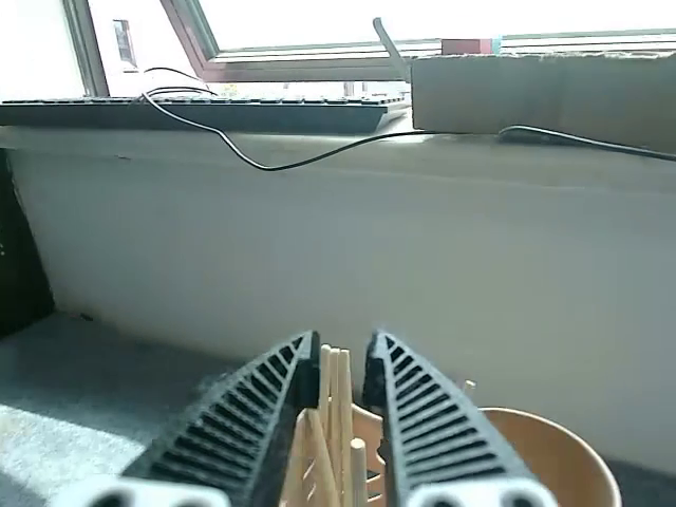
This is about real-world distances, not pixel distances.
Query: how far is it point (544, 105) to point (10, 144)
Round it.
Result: Roughly 22 in.
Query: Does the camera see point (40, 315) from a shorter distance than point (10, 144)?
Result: No.
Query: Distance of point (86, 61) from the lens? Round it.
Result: 26 in, roughly.
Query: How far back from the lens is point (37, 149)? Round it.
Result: 21 in, roughly.
